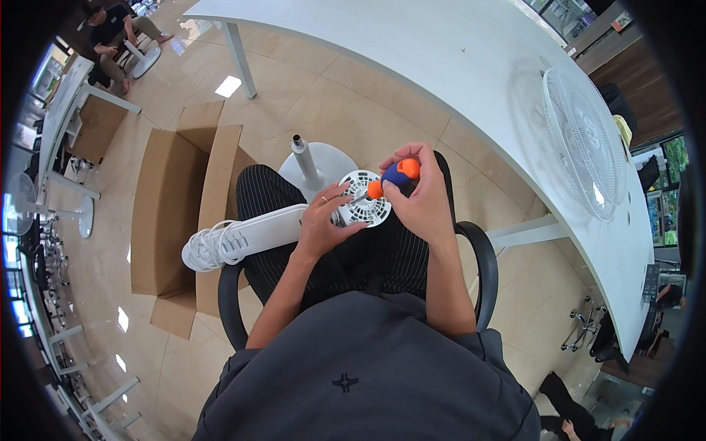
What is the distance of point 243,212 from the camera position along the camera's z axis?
497 millimetres

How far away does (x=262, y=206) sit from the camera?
49.7 centimetres

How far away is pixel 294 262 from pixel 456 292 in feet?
0.899

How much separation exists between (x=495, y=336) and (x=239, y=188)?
2.107 feet

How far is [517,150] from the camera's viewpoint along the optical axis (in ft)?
1.194

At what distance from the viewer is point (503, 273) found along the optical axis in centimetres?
117.3

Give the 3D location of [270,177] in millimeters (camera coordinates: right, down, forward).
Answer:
(-200, -111, 539)

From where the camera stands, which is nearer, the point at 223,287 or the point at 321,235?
the point at 321,235

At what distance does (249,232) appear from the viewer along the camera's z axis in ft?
1.405

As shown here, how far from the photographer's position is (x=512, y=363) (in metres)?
1.094

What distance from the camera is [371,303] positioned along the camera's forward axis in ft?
1.238

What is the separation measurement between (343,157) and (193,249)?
2.704ft

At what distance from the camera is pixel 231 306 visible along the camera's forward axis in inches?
16.13

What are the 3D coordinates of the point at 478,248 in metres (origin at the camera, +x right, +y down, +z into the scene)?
(0.291, 0.061, 0.450)

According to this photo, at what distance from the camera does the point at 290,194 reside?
0.545 metres

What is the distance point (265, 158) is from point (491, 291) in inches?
42.56

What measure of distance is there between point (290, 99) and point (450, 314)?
133.8 centimetres

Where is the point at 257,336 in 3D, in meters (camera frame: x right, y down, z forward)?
(-0.168, 0.207, 0.345)

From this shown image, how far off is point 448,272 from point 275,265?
1.119ft

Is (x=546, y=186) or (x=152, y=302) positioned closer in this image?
(x=546, y=186)

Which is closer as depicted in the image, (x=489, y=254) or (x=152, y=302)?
(x=489, y=254)
